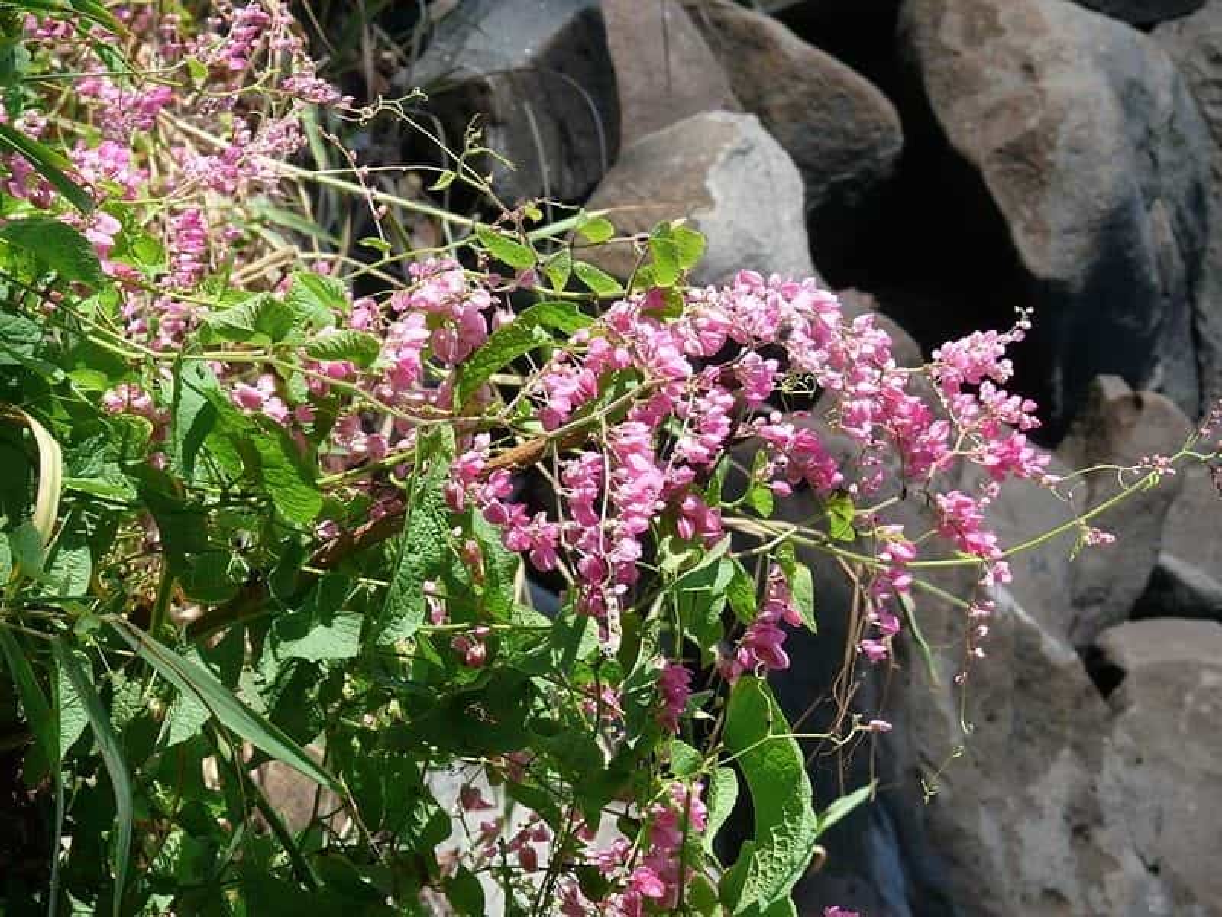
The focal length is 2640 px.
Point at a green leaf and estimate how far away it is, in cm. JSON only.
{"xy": [222, 703], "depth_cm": 177.9}
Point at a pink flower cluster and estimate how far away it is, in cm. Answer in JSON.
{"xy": [764, 633], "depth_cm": 199.3}
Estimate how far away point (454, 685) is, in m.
1.967
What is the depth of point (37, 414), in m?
1.931
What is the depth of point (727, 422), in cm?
193.2
